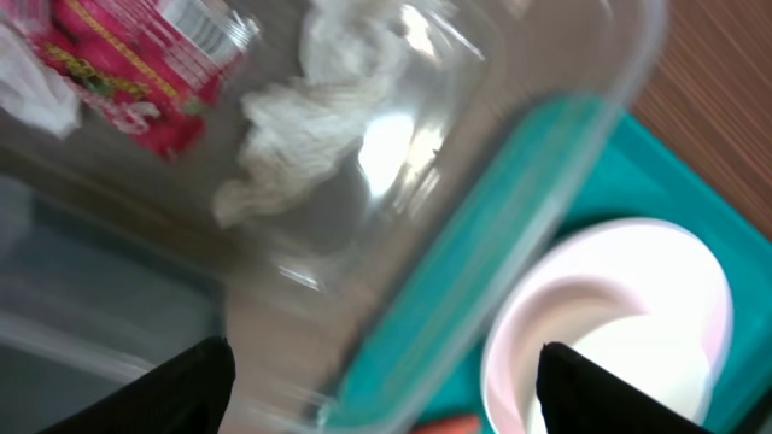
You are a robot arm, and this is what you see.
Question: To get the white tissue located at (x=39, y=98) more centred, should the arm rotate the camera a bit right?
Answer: No

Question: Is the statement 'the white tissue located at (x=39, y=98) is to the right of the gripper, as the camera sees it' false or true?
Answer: False

